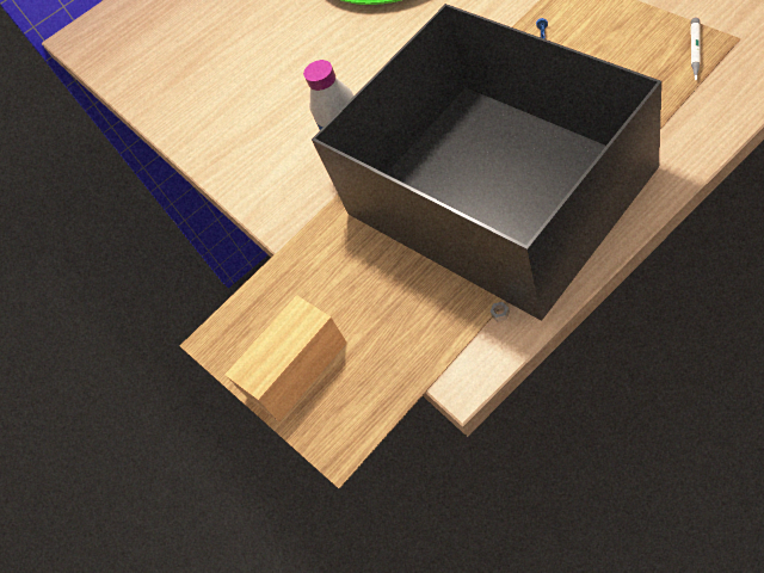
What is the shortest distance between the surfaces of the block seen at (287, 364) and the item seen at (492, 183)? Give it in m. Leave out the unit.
0.121
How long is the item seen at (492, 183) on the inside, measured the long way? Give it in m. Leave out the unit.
0.254
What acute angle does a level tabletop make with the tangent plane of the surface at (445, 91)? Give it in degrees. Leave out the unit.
90
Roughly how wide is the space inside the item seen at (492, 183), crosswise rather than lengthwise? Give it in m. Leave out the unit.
0.212
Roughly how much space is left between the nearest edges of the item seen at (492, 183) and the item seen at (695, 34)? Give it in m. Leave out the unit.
0.122
